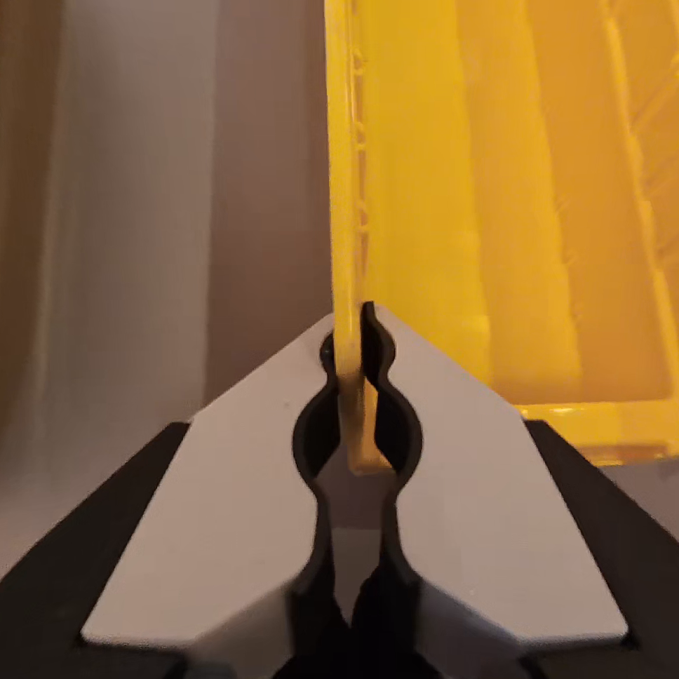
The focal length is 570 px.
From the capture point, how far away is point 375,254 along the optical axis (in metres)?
0.218

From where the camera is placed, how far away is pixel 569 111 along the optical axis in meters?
0.217

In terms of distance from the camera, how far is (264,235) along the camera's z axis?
21.5 cm

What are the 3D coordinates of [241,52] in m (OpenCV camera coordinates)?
(-0.038, -0.115, 0.239)

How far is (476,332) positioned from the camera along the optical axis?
211mm

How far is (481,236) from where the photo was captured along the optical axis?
0.223 metres

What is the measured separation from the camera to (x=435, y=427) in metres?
0.094

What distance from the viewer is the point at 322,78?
24.4 centimetres

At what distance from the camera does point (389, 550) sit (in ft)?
0.244

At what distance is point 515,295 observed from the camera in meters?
0.215
